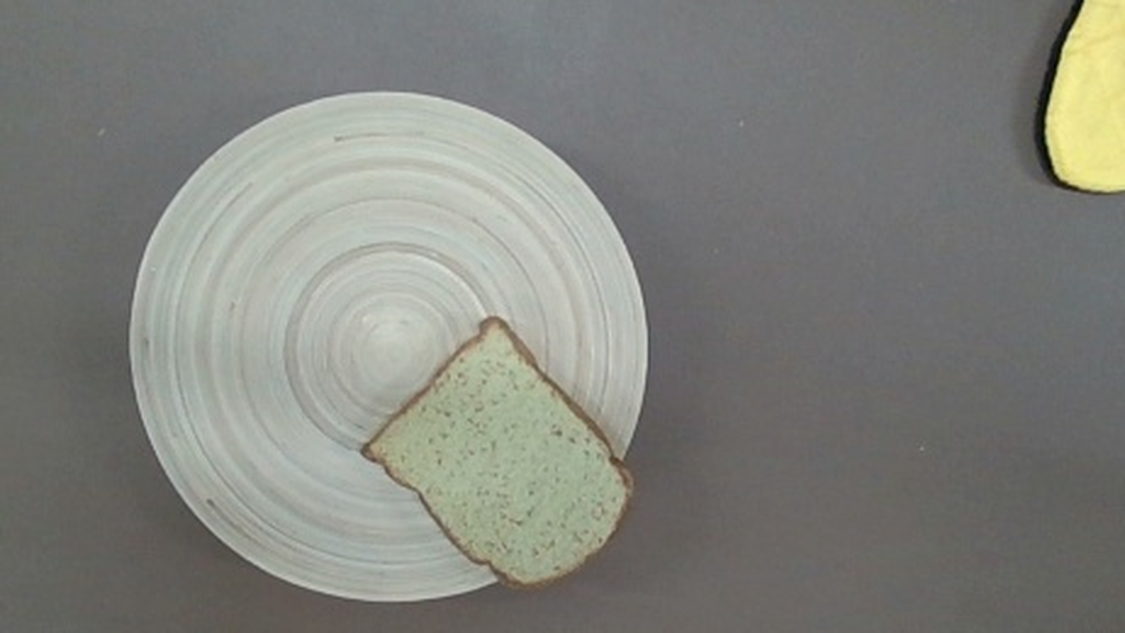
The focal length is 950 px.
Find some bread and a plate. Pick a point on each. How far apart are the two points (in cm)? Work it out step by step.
Bread: at (502, 456), depth ≈ 55.9 cm
Plate: at (346, 242), depth ≈ 55.3 cm
Gap across the image ≈ 15.5 cm
Depth gap = 55.9 − 55.3 = 0.6 cm
Total distance = √(gap across the image² + depth gap²) = √(15.5² + 0.6²) = 15.5 cm
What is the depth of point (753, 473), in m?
0.612
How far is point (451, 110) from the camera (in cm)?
52.1
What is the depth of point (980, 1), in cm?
53.9
